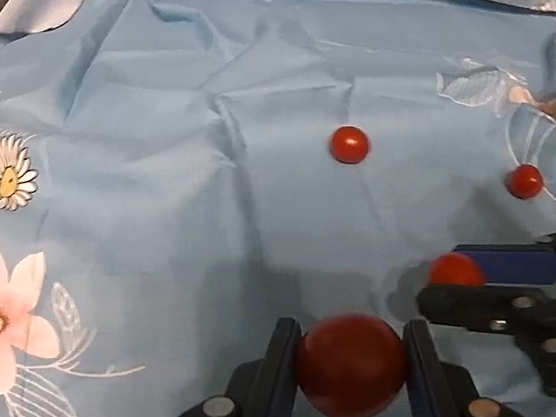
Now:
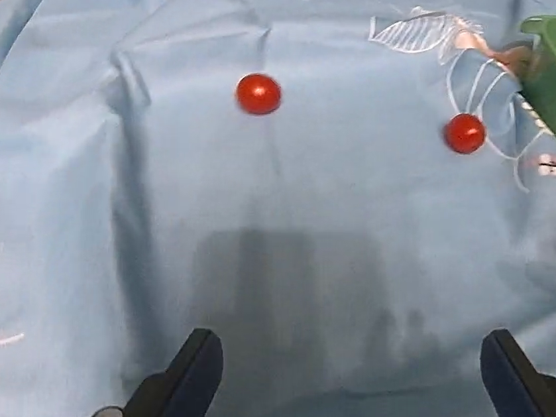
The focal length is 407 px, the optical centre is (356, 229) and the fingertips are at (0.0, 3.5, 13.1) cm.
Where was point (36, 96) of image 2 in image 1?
[129, 133]
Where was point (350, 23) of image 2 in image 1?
[420, 78]
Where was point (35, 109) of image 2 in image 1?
[133, 146]
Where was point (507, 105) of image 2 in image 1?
out of view
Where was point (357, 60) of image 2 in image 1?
[429, 113]
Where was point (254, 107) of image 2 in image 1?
[348, 157]
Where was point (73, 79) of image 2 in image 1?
[171, 120]
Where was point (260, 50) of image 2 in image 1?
[345, 103]
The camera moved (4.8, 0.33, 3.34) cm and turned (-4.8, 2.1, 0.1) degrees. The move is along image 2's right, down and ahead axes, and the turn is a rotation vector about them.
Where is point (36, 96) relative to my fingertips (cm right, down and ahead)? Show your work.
In image 1: (129, 133)
Lens distortion: too large to triangulate
Depth by eye ≈ 19.6 cm
Right of the camera ≈ -21.2 cm
Down from the camera ≈ -8.8 cm
Offset = (right, down, depth) - fingertips = (-21.2, -8.8, 19.6) - (0.0, 3.5, 13.1) = (-21.2, -12.3, 6.5) cm
Would closing now pinch that exact spot? no
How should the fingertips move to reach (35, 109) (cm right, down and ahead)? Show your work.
In image 1: (133, 146)
Lens distortion: too large to triangulate
Depth by eye ≈ 18.5 cm
Right of the camera ≈ -19.9 cm
Down from the camera ≈ -7.4 cm
Offset = (right, down, depth) - fingertips = (-19.9, -7.4, 18.5) - (0.0, 3.5, 13.1) = (-19.9, -10.9, 5.4) cm
Would closing now pinch that exact spot? no
